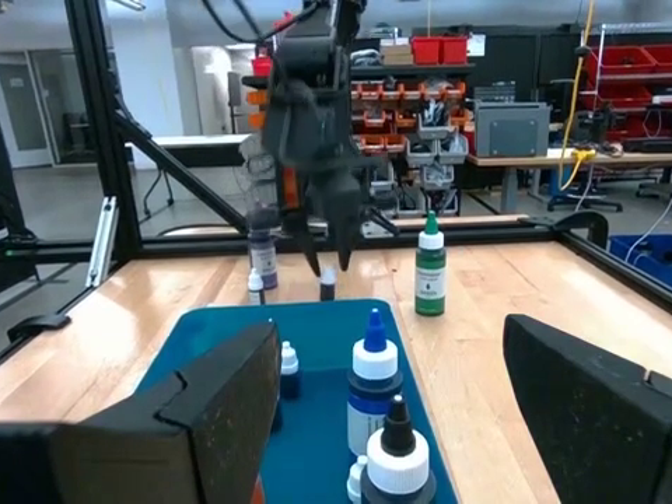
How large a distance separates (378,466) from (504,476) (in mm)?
156

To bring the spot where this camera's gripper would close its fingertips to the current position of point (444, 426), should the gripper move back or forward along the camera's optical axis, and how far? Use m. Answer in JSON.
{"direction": "forward", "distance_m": 0.243}

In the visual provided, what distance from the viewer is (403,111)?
221.9 centimetres

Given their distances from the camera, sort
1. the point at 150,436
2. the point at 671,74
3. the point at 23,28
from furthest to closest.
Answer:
the point at 23,28 > the point at 671,74 > the point at 150,436

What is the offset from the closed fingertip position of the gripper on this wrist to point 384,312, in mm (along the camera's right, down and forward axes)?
(30, 36, 303)

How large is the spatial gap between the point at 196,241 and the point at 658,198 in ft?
13.449

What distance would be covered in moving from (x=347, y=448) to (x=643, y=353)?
31.0 cm

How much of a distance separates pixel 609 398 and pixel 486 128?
227.7 cm

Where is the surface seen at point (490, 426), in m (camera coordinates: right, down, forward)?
(0.121, 0.136, 0.349)

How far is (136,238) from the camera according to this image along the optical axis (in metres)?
0.775

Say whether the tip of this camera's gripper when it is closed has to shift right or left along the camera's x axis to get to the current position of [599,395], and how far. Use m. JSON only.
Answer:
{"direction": "right", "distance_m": 0.028}

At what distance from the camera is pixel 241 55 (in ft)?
14.571

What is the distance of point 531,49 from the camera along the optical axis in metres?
3.602

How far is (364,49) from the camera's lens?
85.24 inches

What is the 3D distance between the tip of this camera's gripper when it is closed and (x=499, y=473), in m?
0.256

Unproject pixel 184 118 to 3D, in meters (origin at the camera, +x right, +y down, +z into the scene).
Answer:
(-1.490, -1.316, 4.504)

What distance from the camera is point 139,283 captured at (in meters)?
0.674

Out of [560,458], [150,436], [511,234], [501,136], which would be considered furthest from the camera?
[501,136]

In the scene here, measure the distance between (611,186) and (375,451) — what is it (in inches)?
175.76

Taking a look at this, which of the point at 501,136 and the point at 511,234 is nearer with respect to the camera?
the point at 511,234

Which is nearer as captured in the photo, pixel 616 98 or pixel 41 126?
pixel 616 98

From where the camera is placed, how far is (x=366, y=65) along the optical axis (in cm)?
213.1

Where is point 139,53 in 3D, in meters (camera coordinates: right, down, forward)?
(-1.857, -1.875, 4.330)

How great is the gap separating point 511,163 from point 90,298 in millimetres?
1947

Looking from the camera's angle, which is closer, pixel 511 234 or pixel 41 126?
pixel 511 234

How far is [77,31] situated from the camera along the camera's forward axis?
0.665m

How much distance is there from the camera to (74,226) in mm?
3056
